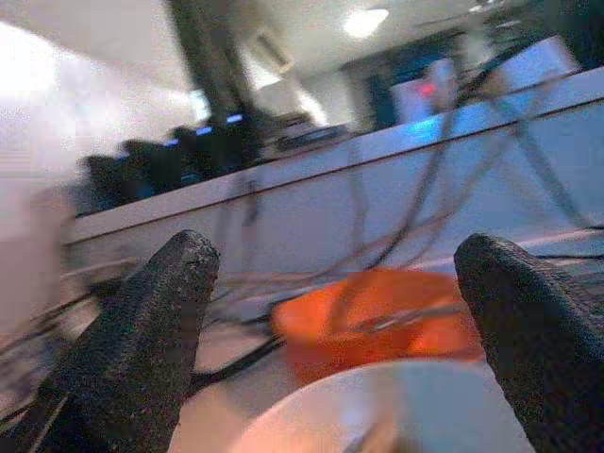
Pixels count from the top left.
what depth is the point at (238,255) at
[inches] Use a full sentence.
The estimated depth of the point at (238,255) from the camera is 22.8 inches.
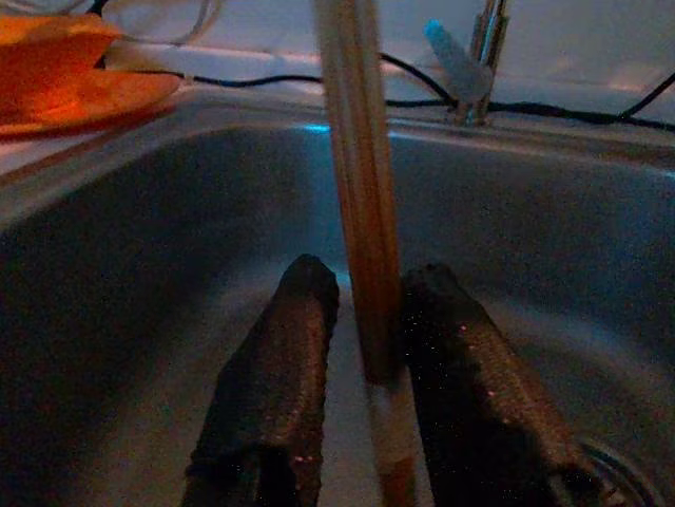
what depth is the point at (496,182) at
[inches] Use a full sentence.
The estimated depth of the point at (496,182) from the camera is 13.5 inches.
